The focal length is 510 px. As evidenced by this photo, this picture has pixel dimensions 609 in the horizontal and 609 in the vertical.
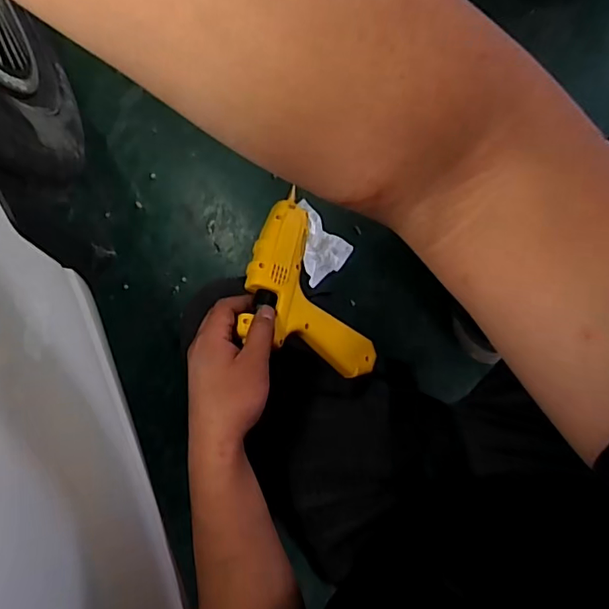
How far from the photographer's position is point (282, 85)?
18.5 cm

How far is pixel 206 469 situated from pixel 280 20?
0.35 m

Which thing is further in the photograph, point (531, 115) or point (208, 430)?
point (208, 430)

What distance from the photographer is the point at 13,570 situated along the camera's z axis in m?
0.26

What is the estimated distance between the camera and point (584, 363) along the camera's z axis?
0.561 ft

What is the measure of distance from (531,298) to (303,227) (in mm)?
355

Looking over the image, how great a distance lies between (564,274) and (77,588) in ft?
0.99

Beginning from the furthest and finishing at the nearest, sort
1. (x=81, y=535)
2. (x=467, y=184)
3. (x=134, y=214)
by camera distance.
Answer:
1. (x=134, y=214)
2. (x=81, y=535)
3. (x=467, y=184)

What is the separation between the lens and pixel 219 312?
470mm

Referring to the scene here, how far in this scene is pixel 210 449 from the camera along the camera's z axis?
0.42 m

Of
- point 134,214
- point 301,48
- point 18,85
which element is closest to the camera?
point 301,48

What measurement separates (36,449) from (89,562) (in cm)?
7.8

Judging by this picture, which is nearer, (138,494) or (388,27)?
(388,27)

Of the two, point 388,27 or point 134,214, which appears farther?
point 134,214

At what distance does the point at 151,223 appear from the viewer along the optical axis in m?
0.81

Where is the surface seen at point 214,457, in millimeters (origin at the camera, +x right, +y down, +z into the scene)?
(-75, 128, 423)

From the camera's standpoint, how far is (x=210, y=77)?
0.19 meters

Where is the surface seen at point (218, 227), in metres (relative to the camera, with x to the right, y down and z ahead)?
(-0.140, -0.125, 0.814)

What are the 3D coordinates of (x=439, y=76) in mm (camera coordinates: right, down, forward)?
(49, -82, 183)

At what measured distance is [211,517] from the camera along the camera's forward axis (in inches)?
16.59

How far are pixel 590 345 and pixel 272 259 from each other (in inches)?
14.17

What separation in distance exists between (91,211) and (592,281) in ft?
2.58

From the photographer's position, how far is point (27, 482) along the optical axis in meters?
0.28
